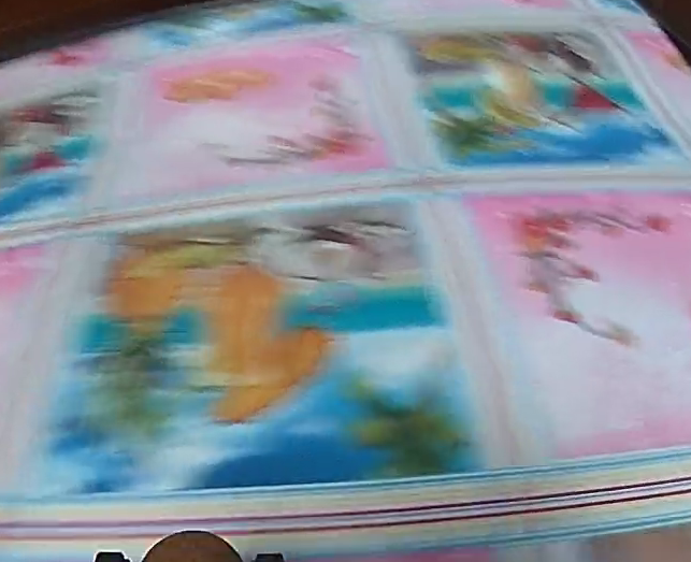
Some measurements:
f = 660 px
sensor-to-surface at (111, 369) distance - 0.200 m
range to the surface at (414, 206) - 0.260 m
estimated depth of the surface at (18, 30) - 0.989 m
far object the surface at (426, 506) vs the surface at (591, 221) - the surface at (591, 221)
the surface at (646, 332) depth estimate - 0.205 m
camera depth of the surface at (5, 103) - 0.371 m
